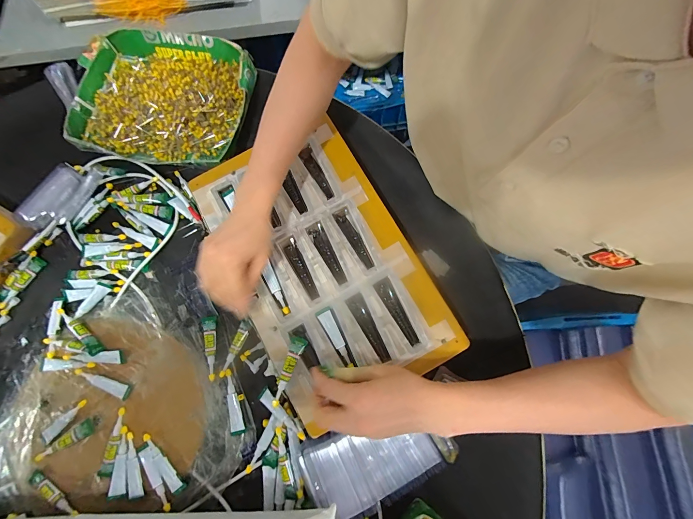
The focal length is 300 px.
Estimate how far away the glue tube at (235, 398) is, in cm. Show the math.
Edge pixels: (231, 369), (238, 435)
True size ≈ 8.7 cm
Size in the image = sqrt((238 - 231)^2 + (435 - 369)^2) = 66 px
Depth = focal length * true size / size in the image = 300 * 8.7 / 66 = 39.5 cm
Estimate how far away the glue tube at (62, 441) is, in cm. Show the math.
Edge pixels: (34, 458), (97, 423)
True size ≈ 9.3 cm
Size in the image = sqrt((97 - 34)^2 + (458 - 423)^2) = 72 px
Depth = focal length * true size / size in the image = 300 * 9.3 / 72 = 38.8 cm
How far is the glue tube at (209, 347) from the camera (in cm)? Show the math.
Edge pixels: (209, 316), (209, 379)
True size ≈ 8.6 cm
Size in the image = 379 - 316 = 63 px
Depth = focal length * true size / size in the image = 300 * 8.6 / 63 = 41.0 cm
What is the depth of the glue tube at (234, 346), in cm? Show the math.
Edge pixels: (248, 321), (222, 377)
True size ≈ 8.4 cm
Size in the image = sqrt((248 - 222)^2 + (377 - 321)^2) = 62 px
Depth = focal length * true size / size in the image = 300 * 8.4 / 62 = 40.6 cm
